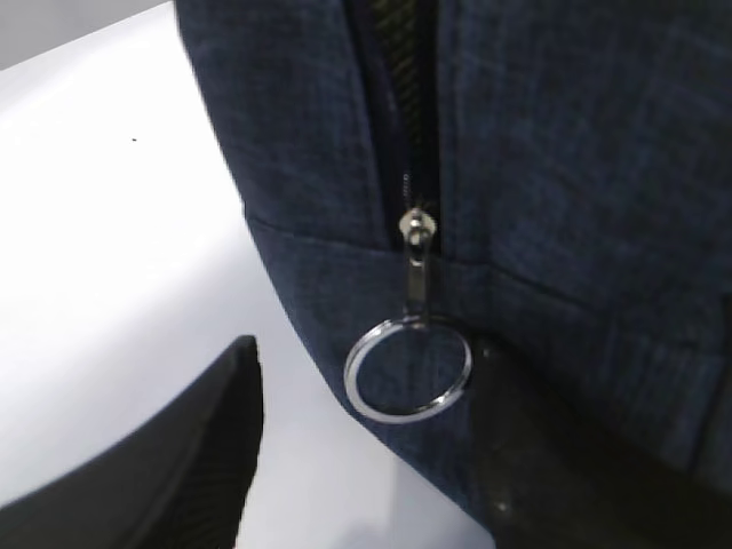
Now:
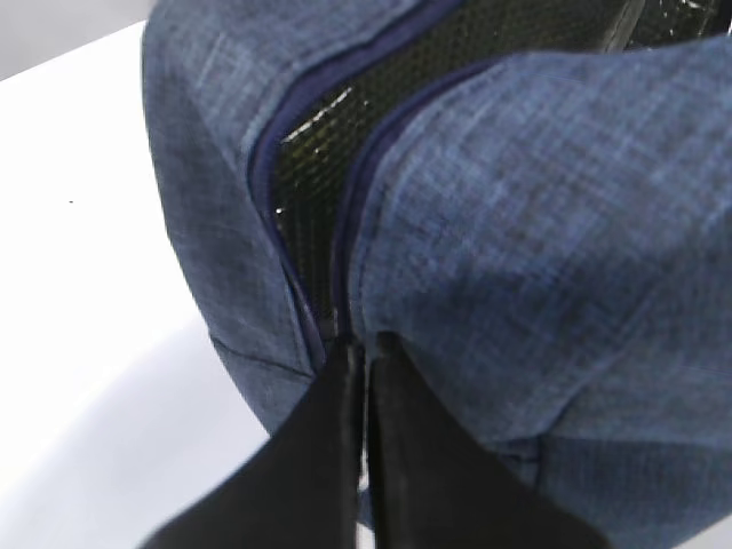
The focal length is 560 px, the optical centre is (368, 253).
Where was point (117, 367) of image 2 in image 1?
[160, 294]
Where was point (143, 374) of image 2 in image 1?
[187, 301]
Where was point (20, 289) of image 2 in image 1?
[69, 220]
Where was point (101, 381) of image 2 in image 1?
[142, 307]
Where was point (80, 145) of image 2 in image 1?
[142, 90]
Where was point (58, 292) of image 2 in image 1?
[107, 222]
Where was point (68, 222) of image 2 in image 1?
[123, 158]
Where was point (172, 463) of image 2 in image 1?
hidden
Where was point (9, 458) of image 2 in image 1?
[38, 381]
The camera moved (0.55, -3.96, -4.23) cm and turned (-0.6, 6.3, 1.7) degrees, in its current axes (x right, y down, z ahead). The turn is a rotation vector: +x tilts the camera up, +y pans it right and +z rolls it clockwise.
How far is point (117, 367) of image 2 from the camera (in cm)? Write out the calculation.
Match in image 1: (160, 294)
Lens distortion: small
Without the rotation = (160, 294) rotated by (0.6, -6.3, -1.7) degrees = (88, 297)
Parallax in y = 297 − 367 = -70 px
Pixels from centre = 297 − 253 = 44 px
Depth = (focal length × move down − pixels from centre × move ahead) ÷ parallax = (560 × (-3.96) − 44 × (-4.23)) ÷ (-70) = (-2217.6 − (-186.12)) ÷ (-70) = -2031.48 ÷ (-70) = 29.0 cm
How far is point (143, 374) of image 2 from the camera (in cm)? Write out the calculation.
Match in image 1: (187, 301)
Lens distortion: small
Without the rotation = (187, 301) rotated by (0.6, -6.3, -1.7) degrees = (118, 304)
Parallax in y = 304 − 374 = -70 px
Pixels from centre = 304 − 253 = 51 px
Depth = (focal length × move down − pixels from centre × move ahead) ÷ parallax = (560 × (-3.96) − 51 × (-4.23)) ÷ (-70) = (-2217.6 − (-215.73)) ÷ (-70) = -2001.87 ÷ (-70) = 28.6 cm
